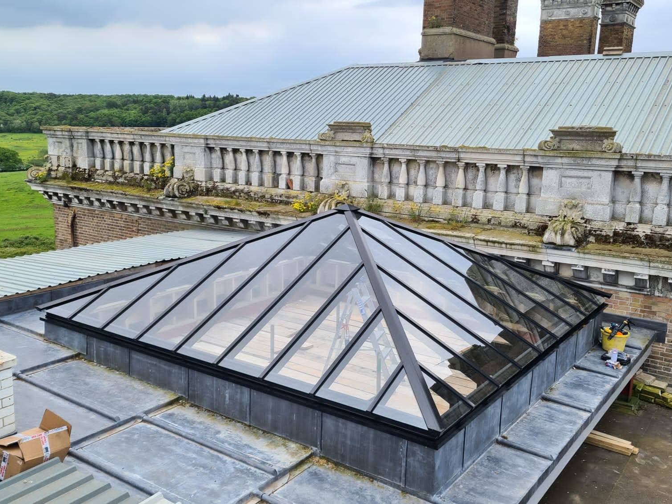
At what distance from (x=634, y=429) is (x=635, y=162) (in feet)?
16.9

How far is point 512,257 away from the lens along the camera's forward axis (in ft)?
43.2

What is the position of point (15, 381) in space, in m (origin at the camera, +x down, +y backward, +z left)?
(1.78, -8.54, 4.41)

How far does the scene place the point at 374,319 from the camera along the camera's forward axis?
286 inches

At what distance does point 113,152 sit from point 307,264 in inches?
604

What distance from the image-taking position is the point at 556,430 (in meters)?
7.85

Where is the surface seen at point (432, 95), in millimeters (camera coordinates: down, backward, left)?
(-5260, -21015, -3242)

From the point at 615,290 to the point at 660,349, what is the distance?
142 cm

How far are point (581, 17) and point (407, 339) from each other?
21767 millimetres

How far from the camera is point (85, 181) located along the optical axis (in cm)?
2225

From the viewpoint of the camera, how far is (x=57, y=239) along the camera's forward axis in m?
24.3

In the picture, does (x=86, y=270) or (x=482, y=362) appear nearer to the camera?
(x=482, y=362)

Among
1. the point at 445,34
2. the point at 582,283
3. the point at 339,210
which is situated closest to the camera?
the point at 339,210

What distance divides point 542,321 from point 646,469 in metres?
3.19

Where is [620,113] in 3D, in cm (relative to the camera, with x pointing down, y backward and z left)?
(-379, -1715, -777)

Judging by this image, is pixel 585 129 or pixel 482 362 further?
pixel 585 129

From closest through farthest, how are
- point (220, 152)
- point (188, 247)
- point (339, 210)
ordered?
1. point (339, 210)
2. point (188, 247)
3. point (220, 152)

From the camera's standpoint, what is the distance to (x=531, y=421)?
26.6 ft

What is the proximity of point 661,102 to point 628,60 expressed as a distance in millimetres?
2901

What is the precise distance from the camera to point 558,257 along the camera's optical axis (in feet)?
41.5

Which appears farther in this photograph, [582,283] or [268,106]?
[268,106]

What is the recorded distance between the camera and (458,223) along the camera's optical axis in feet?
49.3

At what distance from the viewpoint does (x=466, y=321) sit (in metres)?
8.14
